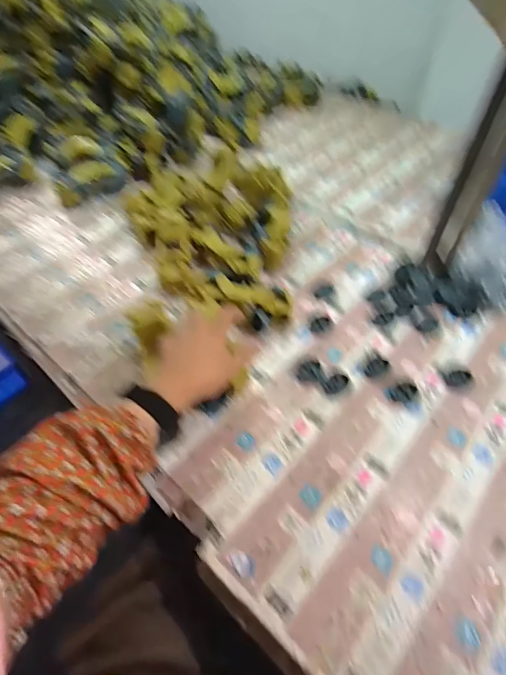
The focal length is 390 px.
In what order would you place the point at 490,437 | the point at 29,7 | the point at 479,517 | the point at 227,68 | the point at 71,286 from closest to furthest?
1. the point at 479,517
2. the point at 490,437
3. the point at 71,286
4. the point at 29,7
5. the point at 227,68

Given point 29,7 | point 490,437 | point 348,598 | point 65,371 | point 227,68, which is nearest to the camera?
point 348,598

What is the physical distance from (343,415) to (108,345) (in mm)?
360

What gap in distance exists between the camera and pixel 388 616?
38.9 cm

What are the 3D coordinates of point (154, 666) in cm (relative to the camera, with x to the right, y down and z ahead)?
(-10.0, 33.2, 39.8)

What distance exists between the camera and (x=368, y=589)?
15.84 inches

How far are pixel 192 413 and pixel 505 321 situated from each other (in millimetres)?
504

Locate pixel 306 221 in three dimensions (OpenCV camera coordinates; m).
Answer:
(0.108, -0.234, 0.795)

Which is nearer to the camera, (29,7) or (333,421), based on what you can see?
(333,421)

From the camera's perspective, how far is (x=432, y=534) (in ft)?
1.427

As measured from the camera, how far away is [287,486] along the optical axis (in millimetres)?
463

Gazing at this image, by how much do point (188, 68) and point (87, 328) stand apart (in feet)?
2.676

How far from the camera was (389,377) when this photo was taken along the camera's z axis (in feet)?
1.816

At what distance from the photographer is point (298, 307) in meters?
0.631

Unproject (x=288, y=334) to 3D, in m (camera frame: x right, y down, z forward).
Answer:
(0.055, -0.004, 0.613)

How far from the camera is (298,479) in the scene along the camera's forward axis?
46.7 cm

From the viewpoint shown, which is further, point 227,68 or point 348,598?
point 227,68

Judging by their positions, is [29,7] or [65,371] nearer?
[65,371]

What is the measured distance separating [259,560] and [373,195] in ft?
2.447

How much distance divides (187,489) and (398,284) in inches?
18.35

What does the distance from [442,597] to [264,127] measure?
3.654 ft

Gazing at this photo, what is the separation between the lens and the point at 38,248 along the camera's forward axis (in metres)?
0.765

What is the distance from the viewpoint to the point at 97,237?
778mm
